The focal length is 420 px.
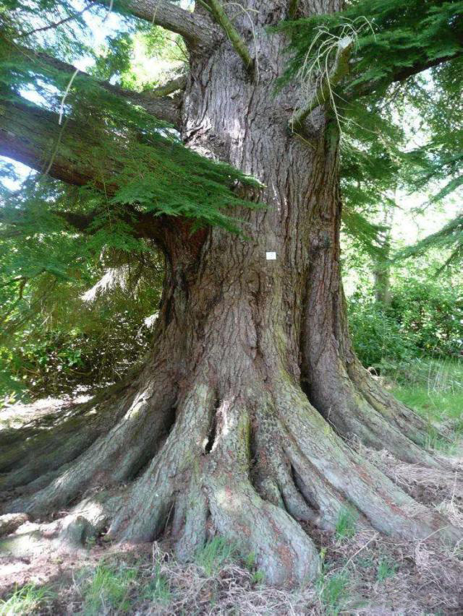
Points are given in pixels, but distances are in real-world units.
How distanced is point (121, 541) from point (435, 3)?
168 inches

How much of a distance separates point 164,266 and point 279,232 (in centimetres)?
167

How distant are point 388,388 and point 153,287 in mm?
4046

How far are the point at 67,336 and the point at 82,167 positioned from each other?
436 cm

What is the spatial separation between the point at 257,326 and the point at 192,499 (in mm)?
1579

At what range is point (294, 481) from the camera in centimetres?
326

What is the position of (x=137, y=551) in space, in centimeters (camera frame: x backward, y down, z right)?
(-273, 157, -61)

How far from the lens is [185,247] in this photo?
4.06 meters

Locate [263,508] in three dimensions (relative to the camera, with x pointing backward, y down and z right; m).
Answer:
(-2.89, 1.37, 0.22)

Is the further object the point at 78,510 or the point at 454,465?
the point at 454,465

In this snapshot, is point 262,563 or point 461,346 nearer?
point 262,563

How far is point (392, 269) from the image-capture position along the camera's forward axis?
1088 centimetres

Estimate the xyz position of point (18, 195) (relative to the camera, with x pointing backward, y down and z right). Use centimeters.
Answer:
(-298, -79, -150)

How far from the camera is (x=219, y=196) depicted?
3.26 metres

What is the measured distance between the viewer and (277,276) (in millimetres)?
4051

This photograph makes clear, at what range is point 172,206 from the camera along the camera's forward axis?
3.00 m

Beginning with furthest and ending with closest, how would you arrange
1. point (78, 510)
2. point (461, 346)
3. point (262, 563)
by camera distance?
point (461, 346) → point (78, 510) → point (262, 563)

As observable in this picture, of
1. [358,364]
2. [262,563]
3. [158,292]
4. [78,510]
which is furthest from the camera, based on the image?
[158,292]

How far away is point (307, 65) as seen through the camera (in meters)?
3.83

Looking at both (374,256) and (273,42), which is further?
(374,256)

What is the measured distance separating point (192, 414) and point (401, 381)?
502 centimetres

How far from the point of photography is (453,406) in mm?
5699

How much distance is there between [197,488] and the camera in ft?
9.91
